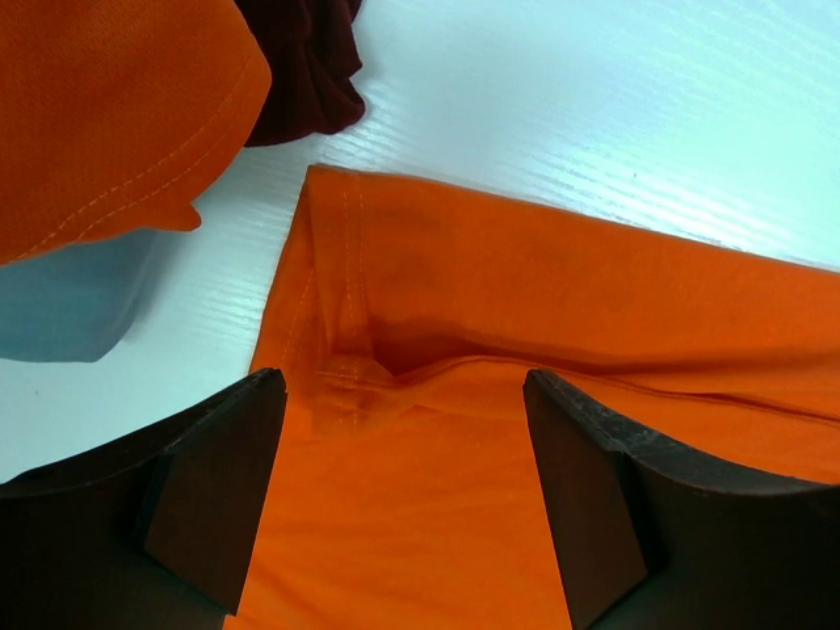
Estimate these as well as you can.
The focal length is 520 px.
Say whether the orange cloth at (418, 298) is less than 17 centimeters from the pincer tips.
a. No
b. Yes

b

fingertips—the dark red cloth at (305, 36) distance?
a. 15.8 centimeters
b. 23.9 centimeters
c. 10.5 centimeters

c

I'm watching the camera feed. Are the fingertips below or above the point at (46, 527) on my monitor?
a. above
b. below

a

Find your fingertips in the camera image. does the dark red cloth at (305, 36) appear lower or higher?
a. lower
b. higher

b

